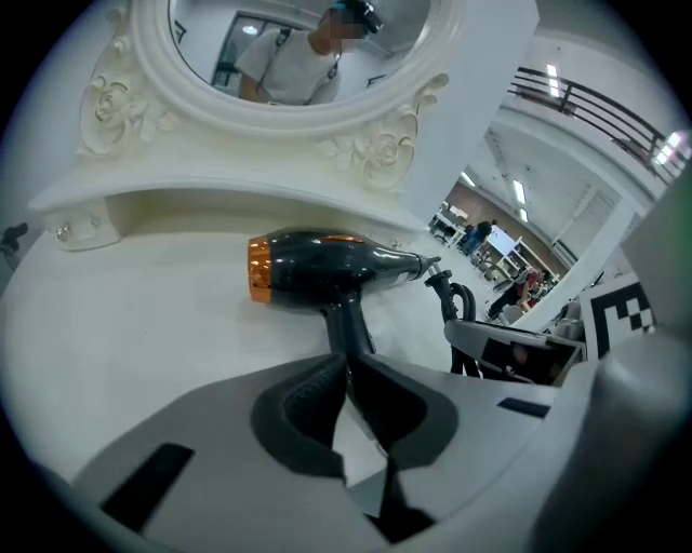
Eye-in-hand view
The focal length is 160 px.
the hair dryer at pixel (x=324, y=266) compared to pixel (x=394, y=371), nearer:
Pixel (x=394, y=371)
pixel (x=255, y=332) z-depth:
142 millimetres
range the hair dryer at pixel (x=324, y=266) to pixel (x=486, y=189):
6294 millimetres
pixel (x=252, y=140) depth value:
192 millimetres
